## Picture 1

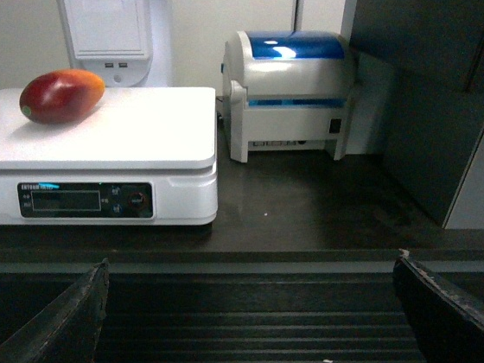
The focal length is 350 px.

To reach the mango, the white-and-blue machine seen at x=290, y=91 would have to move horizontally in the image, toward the left.
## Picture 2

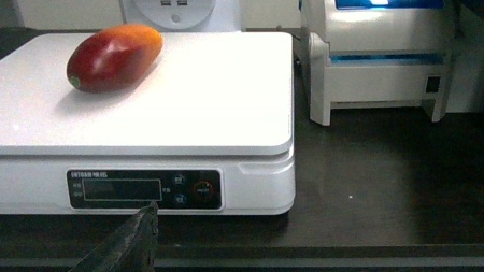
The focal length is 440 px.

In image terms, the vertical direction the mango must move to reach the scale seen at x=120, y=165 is down.
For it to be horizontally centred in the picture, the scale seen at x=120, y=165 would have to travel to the right.
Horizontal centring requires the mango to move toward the right.
